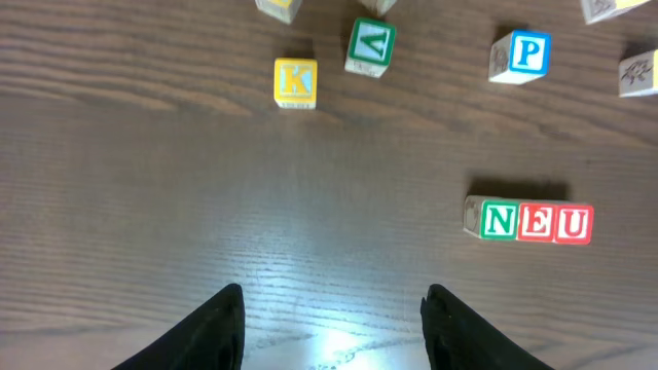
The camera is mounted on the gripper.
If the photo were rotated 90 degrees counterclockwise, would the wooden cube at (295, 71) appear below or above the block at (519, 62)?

below

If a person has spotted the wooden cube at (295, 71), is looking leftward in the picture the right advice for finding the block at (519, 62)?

no

